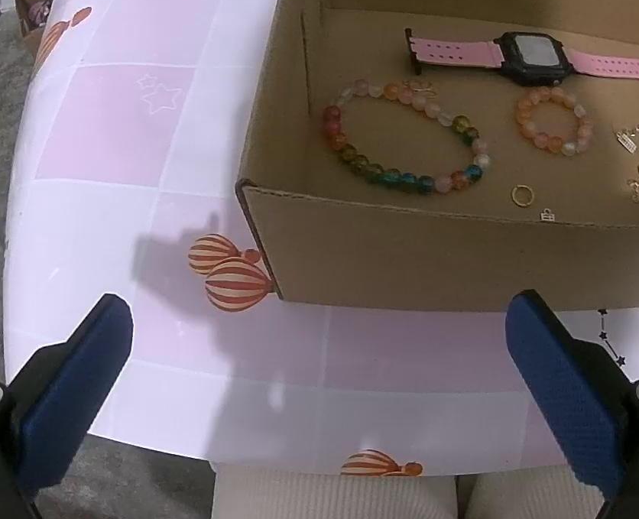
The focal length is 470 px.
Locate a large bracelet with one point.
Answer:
(405, 136)

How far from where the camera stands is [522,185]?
0.829ft

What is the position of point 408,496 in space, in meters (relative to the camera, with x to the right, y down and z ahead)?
(0.048, 0.133, 0.235)

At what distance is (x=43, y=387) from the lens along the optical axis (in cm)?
7.1

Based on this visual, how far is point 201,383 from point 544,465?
0.18m

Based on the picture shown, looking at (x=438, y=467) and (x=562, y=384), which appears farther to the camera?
(x=438, y=467)

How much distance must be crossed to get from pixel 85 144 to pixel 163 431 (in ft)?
0.61

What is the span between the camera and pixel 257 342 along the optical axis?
0.23m

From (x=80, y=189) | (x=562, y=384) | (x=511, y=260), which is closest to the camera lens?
(x=562, y=384)

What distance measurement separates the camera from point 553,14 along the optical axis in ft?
0.92

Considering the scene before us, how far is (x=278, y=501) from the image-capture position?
0.23m

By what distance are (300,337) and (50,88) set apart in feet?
0.86

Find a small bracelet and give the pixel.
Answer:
(554,121)

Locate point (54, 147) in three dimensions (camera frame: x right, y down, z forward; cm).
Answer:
(-17.9, -6.8, 27.5)

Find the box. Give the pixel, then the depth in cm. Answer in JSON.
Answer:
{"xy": [469, 264], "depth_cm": 16.2}

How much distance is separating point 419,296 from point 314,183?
9.1 cm

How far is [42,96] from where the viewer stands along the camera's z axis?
0.29 metres

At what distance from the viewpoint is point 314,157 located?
0.858 feet

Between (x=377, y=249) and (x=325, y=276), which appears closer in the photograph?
(x=377, y=249)

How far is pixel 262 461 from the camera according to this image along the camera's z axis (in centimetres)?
21.1
